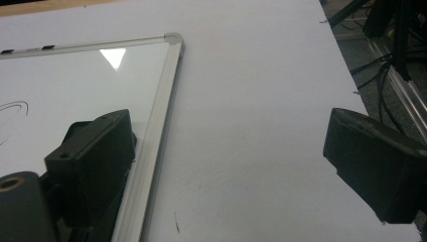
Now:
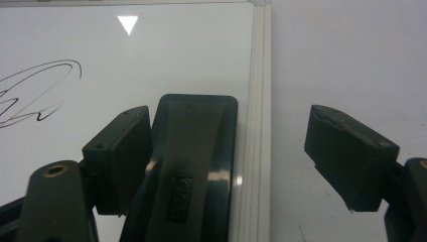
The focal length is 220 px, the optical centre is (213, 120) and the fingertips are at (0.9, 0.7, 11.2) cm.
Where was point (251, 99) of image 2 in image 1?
[151, 119]
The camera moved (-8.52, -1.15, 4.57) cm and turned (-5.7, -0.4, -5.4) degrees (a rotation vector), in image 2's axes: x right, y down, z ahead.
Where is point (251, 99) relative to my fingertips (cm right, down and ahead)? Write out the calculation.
Match in image 1: (151, 119)
Lens distortion: small
Without the rotation = (151, 119) rotated by (5.7, 0.4, 5.4) degrees = (154, 91)
Disparity in x = 154 - 251 = -97 px
Pixels from centre = 154 - 213 = -59 px
Depth = (focal length * move right - pixels from centre * move ahead) / disparity = (220 * (-8.52) - (-59) * 4.57) / (-97) = (-1874.4 - (-269.63)) / (-97) = -1604.77 / (-97) = 16.5 cm
Right of the camera = (x - centre x) * depth / focal length = (251 - 213) * 16.5 / 220 = 2.9 cm
Down from the camera = (y - centre y) * depth / focal length = (99 - 120) * 16.5 / 220 = -1.6 cm
From the fingertips = (right, down, depth) - fingertips = (2.9, -1.6, 16.5) - (0.9, 0.7, 11.2) = (2.0, -2.3, 5.3) cm
Between the fingers? no
